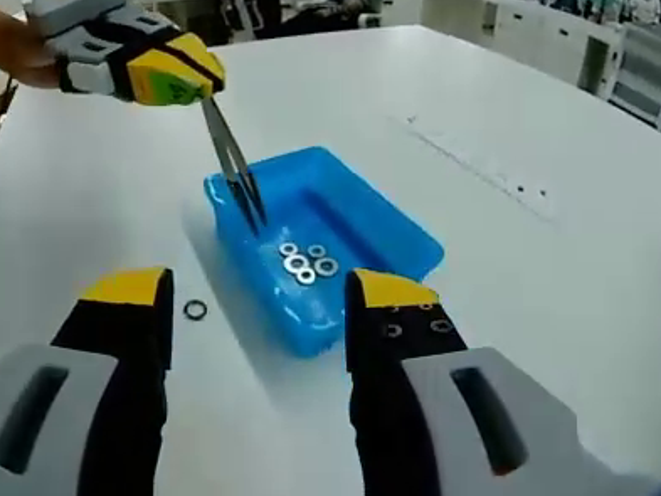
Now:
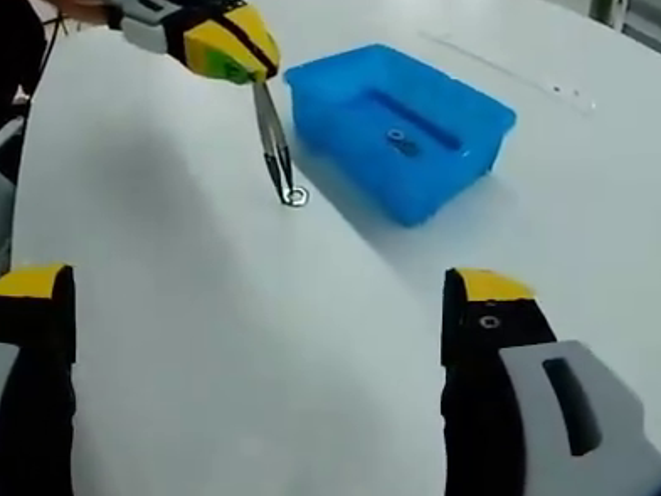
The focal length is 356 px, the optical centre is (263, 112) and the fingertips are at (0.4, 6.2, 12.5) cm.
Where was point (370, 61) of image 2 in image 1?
[311, 163]
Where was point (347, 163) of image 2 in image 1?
[255, 282]
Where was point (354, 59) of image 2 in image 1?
[293, 161]
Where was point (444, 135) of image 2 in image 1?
[372, 254]
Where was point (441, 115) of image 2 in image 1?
[372, 233]
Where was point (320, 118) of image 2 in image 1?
[242, 225]
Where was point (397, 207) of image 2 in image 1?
[291, 340]
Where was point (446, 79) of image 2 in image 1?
[379, 200]
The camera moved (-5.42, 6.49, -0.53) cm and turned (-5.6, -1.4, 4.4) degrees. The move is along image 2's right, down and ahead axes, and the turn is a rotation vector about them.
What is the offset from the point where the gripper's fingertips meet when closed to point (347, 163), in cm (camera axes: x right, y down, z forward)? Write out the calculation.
Same point in image 1: (255, 282)
Lens distortion: too large to triangulate
Depth ≈ 26.2 cm
Right of the camera ≈ 6.4 cm
Down from the camera ≈ 3.9 cm
From the fingertips = (right, down, depth) - fingertips = (6.4, 3.9, 26.2) - (0.4, 6.2, 12.5) = (6.0, -2.3, 13.7) cm
Would the fingertips close on that exact spot? no
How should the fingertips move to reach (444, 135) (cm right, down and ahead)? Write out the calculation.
Same point in image 1: (372, 254)
Lens distortion: too large to triangulate
Depth ≈ 28.6 cm
Right of the camera ≈ 16.1 cm
Down from the camera ≈ 2.0 cm
From the fingertips = (right, down, depth) - fingertips = (16.1, 2.0, 28.6) - (0.4, 6.2, 12.5) = (15.7, -4.2, 16.1) cm
Would the fingertips close on that exact spot? no
